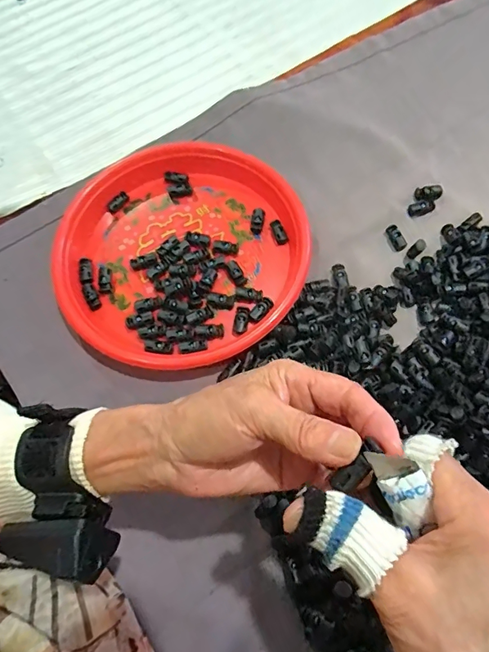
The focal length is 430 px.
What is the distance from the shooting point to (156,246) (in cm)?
46.6

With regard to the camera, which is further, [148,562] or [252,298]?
[252,298]

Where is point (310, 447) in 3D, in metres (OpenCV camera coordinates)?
(0.030, 0.055, 0.192)

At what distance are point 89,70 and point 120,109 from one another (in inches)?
3.58

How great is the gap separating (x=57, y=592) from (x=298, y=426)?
255 millimetres

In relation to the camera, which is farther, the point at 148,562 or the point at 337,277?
the point at 337,277

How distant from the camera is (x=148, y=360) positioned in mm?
411

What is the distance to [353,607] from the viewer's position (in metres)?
0.30

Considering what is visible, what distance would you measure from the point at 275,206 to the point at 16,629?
423mm

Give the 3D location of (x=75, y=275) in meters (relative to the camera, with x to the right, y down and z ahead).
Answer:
(-0.175, -0.052, 0.448)

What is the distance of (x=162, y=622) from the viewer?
0.34 m

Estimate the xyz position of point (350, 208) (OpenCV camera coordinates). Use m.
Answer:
(0.118, -0.130, 0.472)

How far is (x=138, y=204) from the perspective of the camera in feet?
1.61

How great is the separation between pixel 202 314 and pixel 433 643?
329 millimetres

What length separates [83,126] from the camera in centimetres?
54.9

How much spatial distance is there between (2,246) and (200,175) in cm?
23.3

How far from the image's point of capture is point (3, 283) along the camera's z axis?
1.524 feet

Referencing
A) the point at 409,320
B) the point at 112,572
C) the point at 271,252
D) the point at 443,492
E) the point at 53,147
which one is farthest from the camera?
the point at 53,147

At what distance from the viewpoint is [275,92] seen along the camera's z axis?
526 millimetres

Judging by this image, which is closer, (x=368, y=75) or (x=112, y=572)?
(x=112, y=572)

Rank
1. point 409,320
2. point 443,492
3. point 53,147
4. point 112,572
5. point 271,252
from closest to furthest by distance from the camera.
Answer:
point 443,492, point 112,572, point 409,320, point 271,252, point 53,147

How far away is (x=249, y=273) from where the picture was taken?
44.9cm

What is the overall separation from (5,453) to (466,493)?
25.4cm
